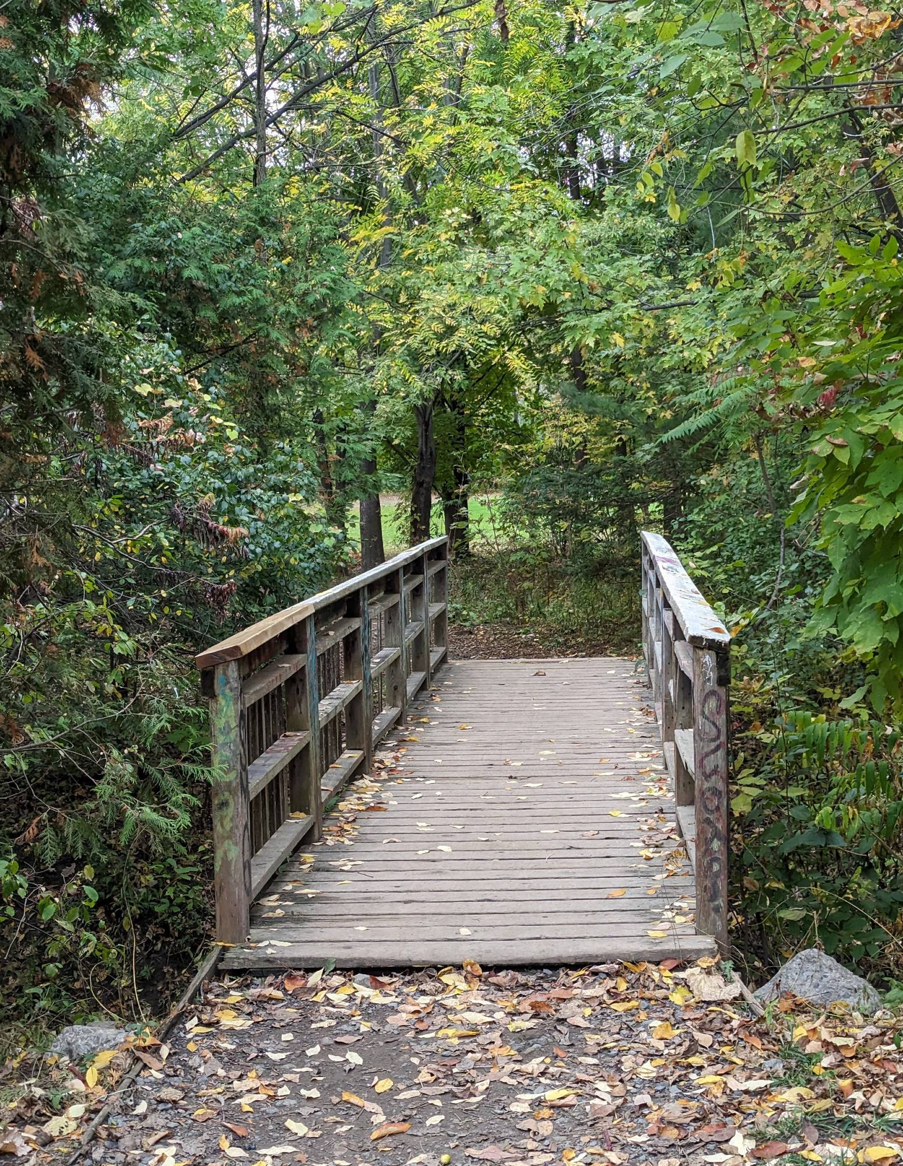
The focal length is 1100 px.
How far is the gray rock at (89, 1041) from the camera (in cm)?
391.4
